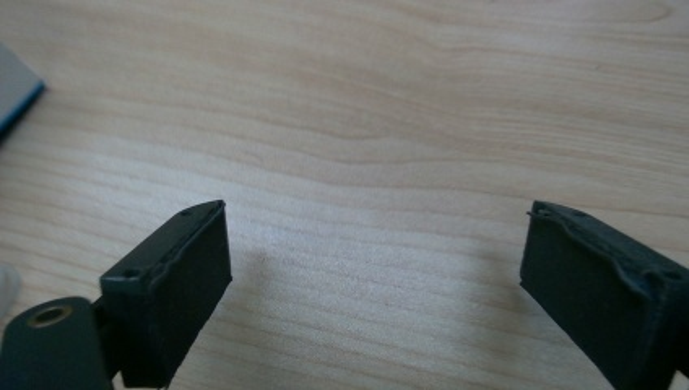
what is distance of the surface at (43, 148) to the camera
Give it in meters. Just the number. 0.127
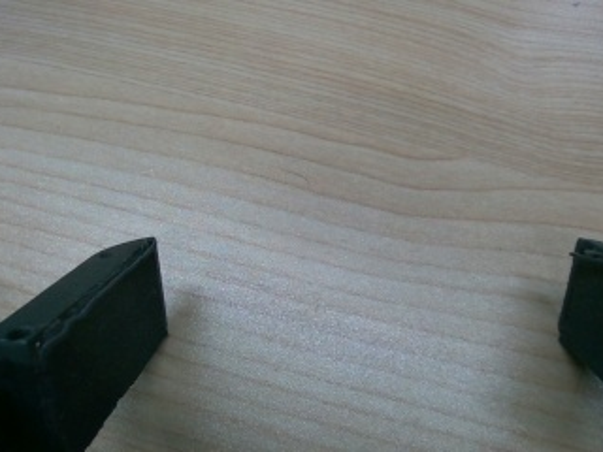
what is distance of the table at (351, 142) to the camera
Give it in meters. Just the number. 0.119
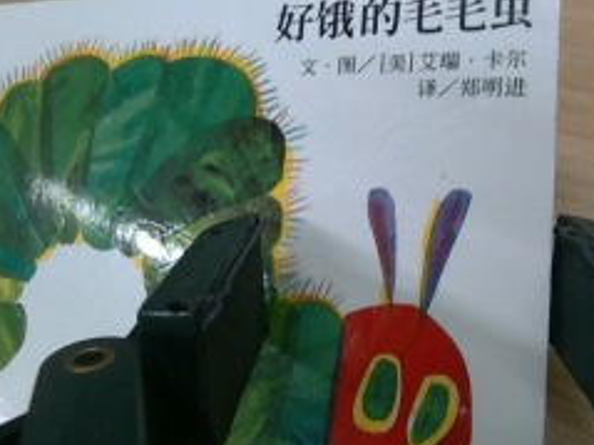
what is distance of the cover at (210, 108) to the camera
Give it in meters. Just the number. 0.101
